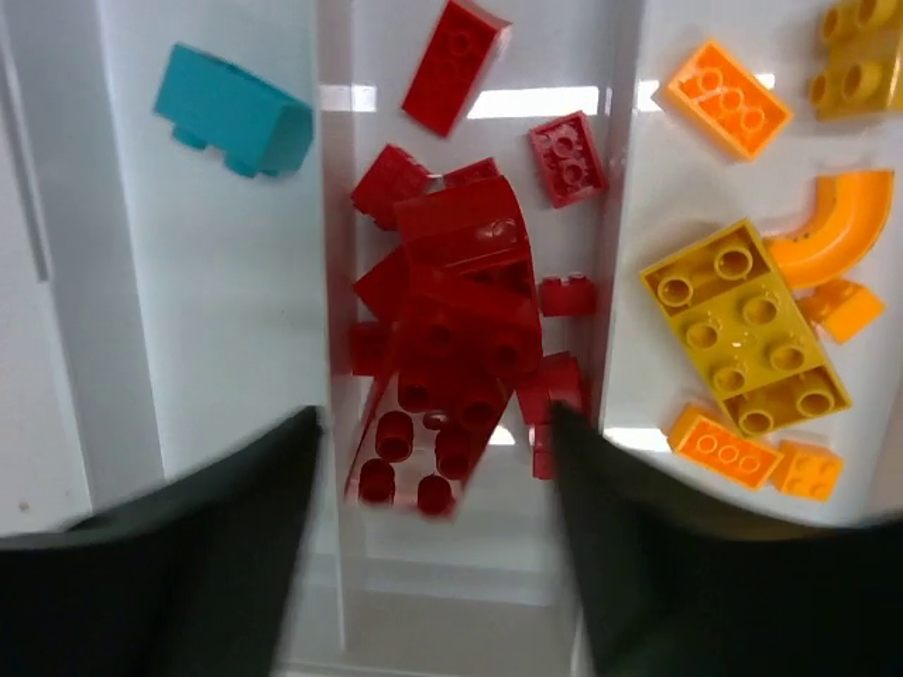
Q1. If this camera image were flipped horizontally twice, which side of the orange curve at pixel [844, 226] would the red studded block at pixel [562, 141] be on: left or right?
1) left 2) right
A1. 1)

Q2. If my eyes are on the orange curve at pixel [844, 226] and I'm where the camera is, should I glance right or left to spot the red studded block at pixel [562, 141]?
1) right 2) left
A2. 2)

